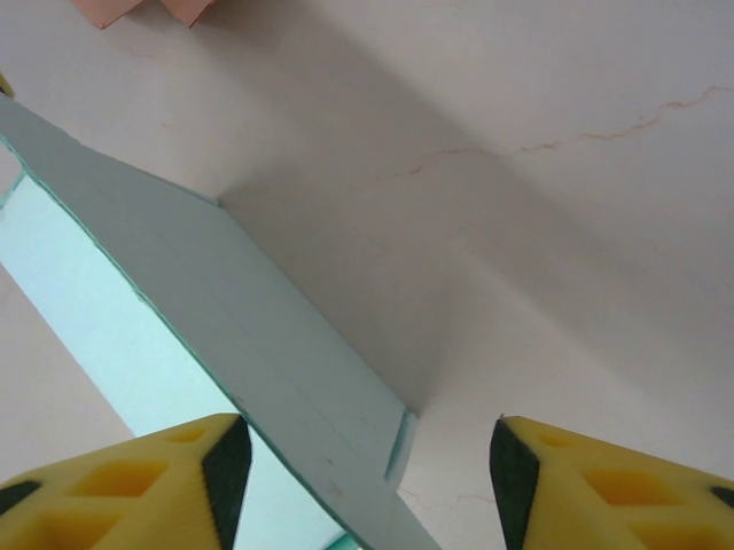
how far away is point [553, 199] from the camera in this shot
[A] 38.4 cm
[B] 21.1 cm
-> [B]
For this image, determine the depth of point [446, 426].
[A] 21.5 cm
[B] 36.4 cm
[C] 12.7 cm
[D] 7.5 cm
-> [A]
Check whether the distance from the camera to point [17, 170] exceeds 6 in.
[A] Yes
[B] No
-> [A]
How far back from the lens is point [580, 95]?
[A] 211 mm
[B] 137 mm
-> [A]
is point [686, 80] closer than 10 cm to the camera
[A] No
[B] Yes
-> [A]
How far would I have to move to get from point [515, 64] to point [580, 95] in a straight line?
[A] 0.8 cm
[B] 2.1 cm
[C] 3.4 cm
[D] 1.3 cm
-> [C]
